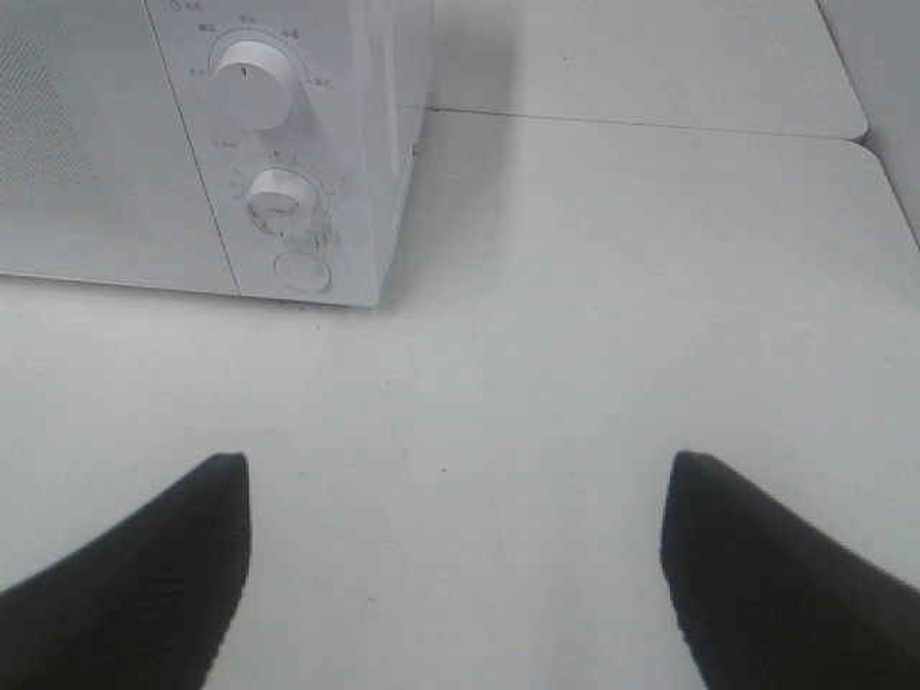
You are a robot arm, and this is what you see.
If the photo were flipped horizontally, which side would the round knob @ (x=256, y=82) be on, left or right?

right

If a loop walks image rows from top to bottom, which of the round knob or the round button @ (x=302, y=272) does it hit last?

the round button

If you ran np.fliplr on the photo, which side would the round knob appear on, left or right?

right

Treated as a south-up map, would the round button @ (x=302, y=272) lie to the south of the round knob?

no

